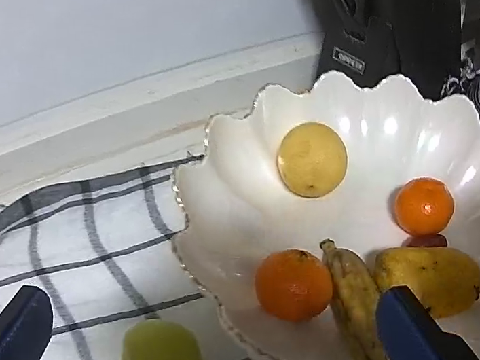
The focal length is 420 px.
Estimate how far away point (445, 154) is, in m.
0.33
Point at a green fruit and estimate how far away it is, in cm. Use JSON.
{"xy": [161, 358], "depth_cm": 21.0}
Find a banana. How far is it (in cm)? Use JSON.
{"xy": [355, 310], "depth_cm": 22.9}
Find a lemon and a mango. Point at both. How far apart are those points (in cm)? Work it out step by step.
Lemon: pixel (312, 159), depth ≈ 30.4 cm
Mango: pixel (430, 281), depth ≈ 22.4 cm
Gap in the image plane ≈ 9.6 cm
Depth gap = 30.4 - 22.4 = 8.0 cm
Straight-line distance = √(gap in the image plane² + depth gap²) = √(9.6² + 8.0²) = 12.5 cm
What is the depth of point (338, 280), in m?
0.25
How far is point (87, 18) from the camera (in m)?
0.34
